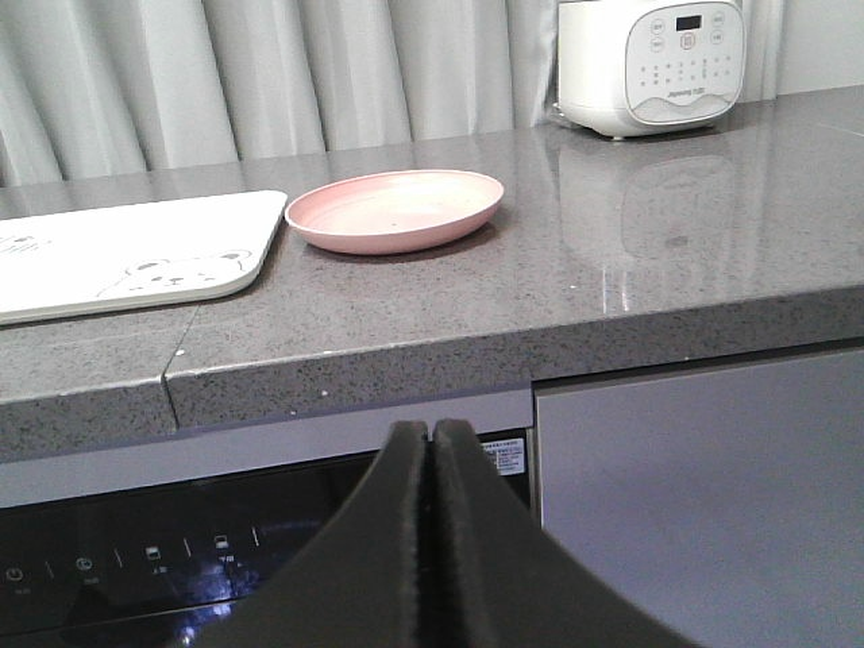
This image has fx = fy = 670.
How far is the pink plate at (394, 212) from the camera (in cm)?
60.6
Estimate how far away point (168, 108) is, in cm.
95.1
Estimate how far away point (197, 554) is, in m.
0.481
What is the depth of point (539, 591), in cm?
6.8
